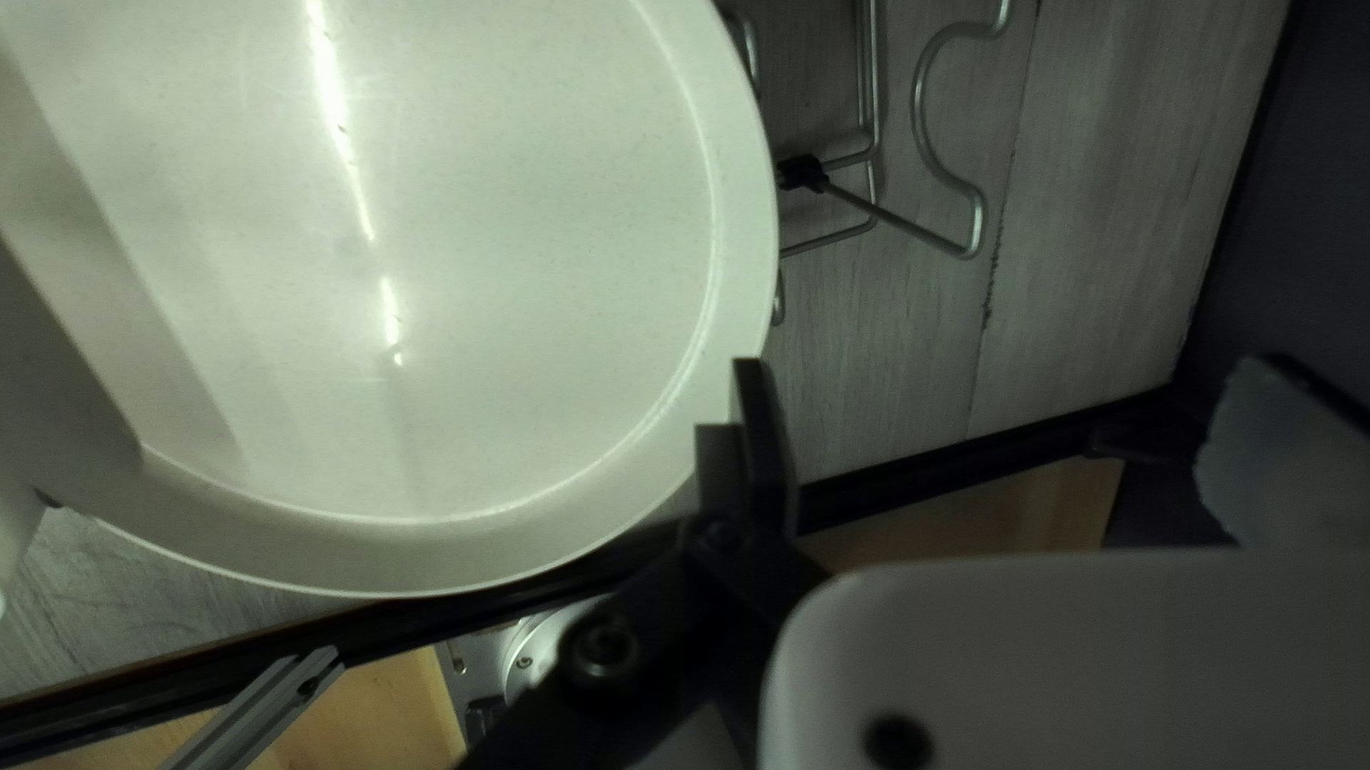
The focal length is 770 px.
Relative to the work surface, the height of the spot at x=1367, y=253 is 5.7cm.
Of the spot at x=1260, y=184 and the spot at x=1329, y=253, the spot at x=1329, y=253 is higher.
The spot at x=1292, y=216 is 1.9cm above the work surface.
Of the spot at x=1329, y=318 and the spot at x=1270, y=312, the spot at x=1329, y=318 is higher.
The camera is 31.8cm above the work surface.
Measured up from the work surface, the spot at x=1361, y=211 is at 4.7cm.
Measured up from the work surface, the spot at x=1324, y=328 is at 5.5cm.
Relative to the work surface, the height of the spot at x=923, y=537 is 0.0cm.
